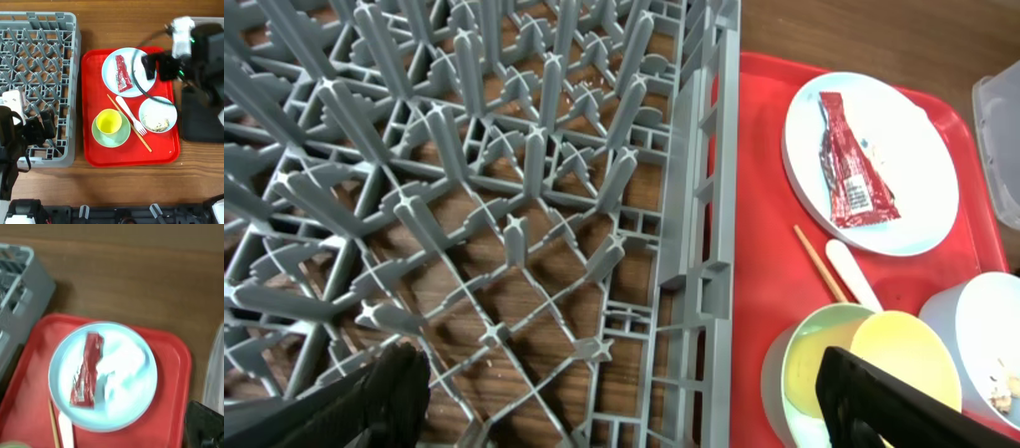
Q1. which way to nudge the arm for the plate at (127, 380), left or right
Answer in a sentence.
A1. In the photo, the plate at (127, 380) is found to the right of the gripper.

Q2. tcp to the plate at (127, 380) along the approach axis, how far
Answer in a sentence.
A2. In the gripper's forward direction, the gap from the tips to the plate at (127, 380) measures 0.204 meters.

